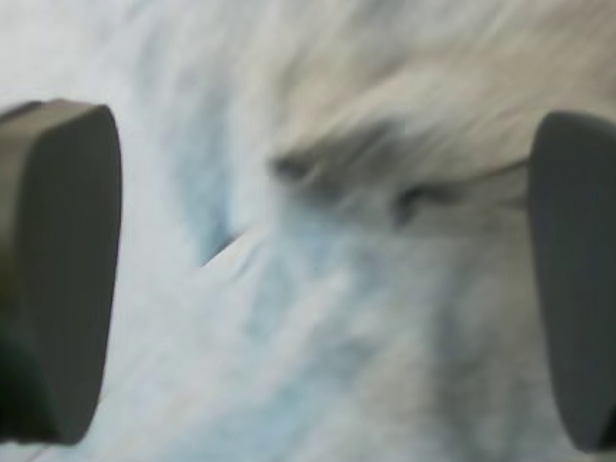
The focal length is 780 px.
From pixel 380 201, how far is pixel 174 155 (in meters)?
0.10

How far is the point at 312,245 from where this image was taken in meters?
0.29

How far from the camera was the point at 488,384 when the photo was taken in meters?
0.26

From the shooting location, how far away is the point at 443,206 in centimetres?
25.9

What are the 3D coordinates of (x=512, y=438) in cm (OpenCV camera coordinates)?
(6.7, 6.8, 25.4)

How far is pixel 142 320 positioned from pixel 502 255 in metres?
0.18

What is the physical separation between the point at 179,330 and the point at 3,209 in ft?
0.87

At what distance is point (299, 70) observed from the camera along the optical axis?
0.29m

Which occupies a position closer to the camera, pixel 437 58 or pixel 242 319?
pixel 437 58

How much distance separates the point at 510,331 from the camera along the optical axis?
25.0 centimetres

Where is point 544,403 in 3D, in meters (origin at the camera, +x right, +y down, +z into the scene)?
(0.075, 0.055, 0.247)

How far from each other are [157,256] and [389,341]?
118mm

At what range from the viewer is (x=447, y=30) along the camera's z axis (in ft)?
0.82

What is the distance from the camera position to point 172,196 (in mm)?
333

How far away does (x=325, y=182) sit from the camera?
286 mm

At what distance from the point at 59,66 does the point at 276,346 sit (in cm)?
17.1

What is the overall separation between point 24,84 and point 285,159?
6.42 inches

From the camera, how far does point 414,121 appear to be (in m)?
0.26

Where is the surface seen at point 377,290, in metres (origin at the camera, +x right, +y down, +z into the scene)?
(0.025, 0.021, 0.278)
